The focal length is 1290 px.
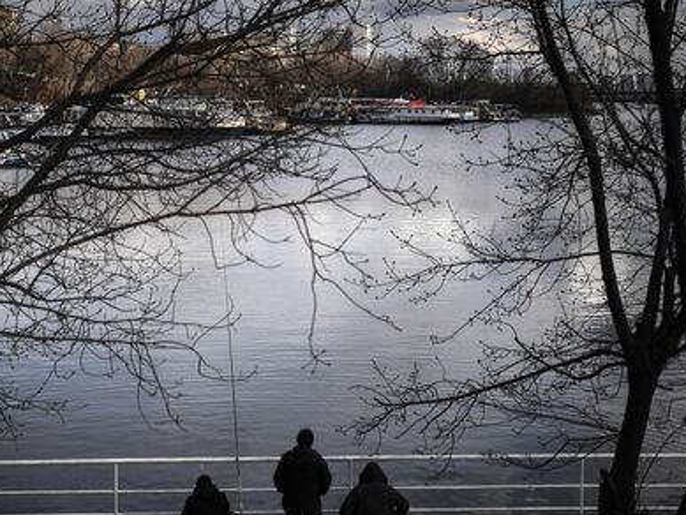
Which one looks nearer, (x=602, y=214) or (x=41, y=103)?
(x=41, y=103)

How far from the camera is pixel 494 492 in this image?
18.1 meters

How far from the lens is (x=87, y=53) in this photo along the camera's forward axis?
594 cm

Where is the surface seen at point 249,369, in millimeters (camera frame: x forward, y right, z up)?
(24003, -1743, -2090)

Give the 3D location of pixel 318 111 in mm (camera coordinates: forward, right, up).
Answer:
(5766, -111, 649)

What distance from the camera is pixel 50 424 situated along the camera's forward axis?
2115 centimetres

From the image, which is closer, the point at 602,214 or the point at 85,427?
the point at 602,214

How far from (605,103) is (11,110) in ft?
13.3

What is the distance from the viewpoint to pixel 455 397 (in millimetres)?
9727

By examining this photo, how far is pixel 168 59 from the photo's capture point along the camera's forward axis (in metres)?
5.65

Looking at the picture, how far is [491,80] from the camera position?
10463 mm

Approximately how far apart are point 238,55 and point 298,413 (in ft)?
53.4

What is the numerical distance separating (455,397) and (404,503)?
1.48m

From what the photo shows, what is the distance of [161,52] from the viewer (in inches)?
212

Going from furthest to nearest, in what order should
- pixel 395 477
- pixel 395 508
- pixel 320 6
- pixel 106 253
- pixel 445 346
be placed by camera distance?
pixel 445 346 > pixel 395 477 > pixel 395 508 > pixel 106 253 > pixel 320 6

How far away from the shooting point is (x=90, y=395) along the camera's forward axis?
22.6 m

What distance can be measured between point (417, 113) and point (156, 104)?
7.35 metres

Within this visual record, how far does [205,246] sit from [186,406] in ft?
51.6

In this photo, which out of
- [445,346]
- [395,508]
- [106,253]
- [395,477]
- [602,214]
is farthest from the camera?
[445,346]

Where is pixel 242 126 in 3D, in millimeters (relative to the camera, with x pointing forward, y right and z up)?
(5732, -447, 585)

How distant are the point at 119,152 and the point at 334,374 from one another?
61.6ft

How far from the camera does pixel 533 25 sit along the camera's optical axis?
909cm
